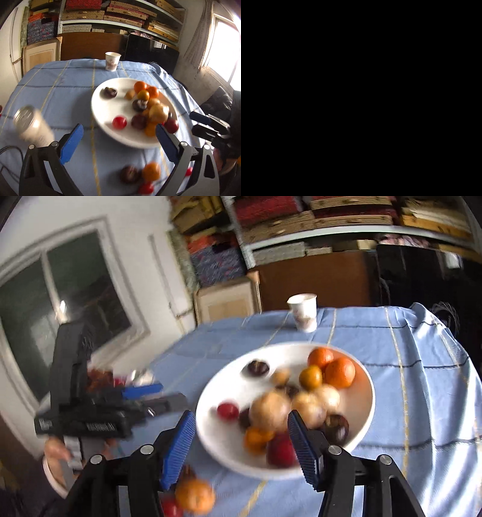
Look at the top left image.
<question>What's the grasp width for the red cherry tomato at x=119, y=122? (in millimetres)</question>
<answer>32 mm</answer>
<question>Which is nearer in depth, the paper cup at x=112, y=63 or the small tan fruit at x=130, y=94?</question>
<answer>the small tan fruit</answer>
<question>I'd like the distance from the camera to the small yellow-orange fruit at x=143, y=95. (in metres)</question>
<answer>0.281 m</answer>
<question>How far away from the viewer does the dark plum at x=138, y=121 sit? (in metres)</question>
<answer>0.200 m</answer>
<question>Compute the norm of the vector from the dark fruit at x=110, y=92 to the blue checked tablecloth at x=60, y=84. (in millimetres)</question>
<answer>201 mm</answer>
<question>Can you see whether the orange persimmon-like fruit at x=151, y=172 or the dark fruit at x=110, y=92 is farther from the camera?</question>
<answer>the dark fruit</answer>
